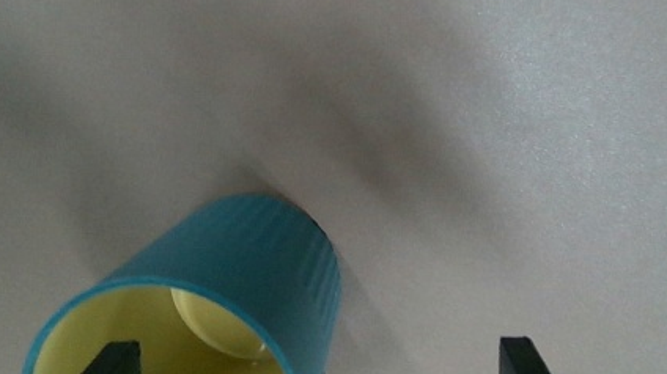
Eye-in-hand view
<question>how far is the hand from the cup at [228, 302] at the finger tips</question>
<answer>2.8 cm.</answer>
